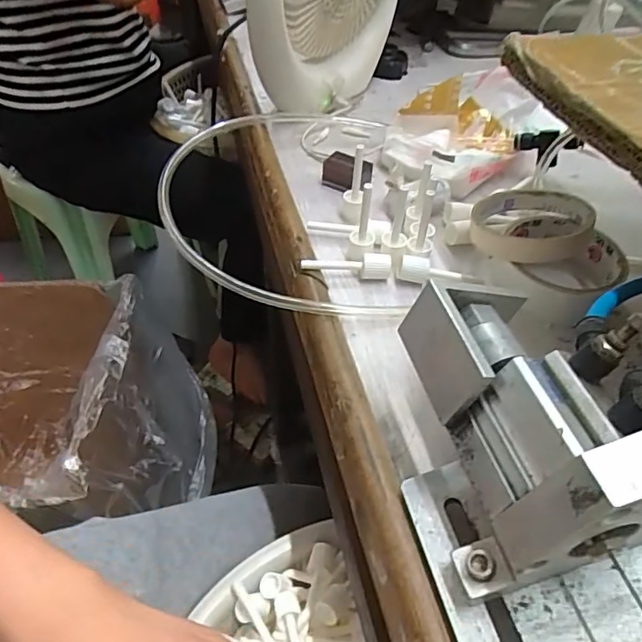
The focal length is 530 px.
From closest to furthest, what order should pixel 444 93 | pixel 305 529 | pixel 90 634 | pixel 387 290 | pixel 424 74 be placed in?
1. pixel 90 634
2. pixel 387 290
3. pixel 305 529
4. pixel 444 93
5. pixel 424 74

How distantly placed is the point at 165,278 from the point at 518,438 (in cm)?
139.2

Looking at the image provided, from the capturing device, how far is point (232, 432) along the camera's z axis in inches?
41.43

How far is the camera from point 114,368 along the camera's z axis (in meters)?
0.639

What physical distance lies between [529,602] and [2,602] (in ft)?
0.786

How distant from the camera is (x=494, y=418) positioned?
0.224m

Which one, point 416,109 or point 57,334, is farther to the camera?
point 57,334

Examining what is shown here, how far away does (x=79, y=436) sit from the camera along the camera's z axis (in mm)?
567

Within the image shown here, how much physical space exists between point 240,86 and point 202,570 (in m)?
0.477

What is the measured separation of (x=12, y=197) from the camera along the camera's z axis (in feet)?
3.217

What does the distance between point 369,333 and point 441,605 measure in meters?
0.173

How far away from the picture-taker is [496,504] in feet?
0.700

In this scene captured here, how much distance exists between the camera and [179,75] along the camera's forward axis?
3.351ft

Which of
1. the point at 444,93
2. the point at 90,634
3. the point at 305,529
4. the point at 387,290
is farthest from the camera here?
the point at 444,93

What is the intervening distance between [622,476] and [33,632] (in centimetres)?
26.1

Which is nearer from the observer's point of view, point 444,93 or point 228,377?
point 444,93

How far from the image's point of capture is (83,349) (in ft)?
2.733

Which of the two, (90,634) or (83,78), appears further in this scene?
(83,78)

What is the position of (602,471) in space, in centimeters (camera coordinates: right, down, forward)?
(9.5, 5.1, 18.0)

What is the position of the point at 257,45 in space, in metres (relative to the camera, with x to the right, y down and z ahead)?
(-0.065, -0.278, 0.537)

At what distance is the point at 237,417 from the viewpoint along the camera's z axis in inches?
42.23

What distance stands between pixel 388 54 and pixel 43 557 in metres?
0.592

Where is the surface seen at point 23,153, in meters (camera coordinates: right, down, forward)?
(-0.475, -0.268, 0.849)
